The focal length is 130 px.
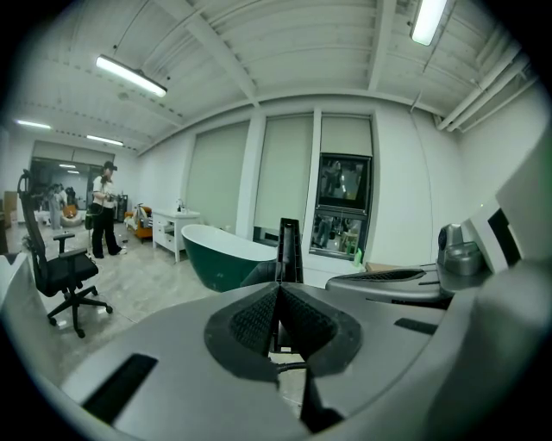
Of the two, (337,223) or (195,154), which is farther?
(195,154)

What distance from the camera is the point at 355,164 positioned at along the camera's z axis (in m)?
1.563

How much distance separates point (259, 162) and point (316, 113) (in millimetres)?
1108

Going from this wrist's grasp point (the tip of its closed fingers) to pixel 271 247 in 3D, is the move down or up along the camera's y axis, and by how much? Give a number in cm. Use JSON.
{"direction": "down", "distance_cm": 33.1}

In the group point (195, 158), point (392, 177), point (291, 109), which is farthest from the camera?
point (195, 158)

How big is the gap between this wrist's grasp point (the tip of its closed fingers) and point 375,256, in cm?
168.3

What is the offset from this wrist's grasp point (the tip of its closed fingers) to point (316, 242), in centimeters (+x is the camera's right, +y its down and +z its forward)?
(55.0, 30.5, 170.9)

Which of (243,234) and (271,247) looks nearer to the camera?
(271,247)

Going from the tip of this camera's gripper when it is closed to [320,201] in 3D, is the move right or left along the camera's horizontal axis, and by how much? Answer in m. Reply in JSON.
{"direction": "right", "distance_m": 0.572}

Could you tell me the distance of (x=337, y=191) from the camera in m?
1.667

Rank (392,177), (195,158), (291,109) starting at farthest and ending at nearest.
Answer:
(195,158) > (291,109) > (392,177)

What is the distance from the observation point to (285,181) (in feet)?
5.905

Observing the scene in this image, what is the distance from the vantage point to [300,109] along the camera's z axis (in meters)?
1.611

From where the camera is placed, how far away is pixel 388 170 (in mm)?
1217

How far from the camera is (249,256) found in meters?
1.321

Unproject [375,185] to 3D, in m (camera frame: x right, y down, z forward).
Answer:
(1.212, -0.401, 1.381)

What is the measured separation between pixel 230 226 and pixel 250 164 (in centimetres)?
102.2

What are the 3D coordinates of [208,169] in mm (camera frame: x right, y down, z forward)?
(-1306, -909, 2188)

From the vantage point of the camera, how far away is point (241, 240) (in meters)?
1.735

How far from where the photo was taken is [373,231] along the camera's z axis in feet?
4.460

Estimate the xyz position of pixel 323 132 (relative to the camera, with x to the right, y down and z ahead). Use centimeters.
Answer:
(65.5, -123.2, 162.2)

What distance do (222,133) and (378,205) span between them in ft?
9.077

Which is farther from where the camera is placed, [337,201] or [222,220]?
[222,220]

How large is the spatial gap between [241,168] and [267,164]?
0.423m

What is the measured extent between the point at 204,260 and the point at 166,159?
3.064 metres

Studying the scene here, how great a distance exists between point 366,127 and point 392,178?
2.831 feet

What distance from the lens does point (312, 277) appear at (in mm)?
1516
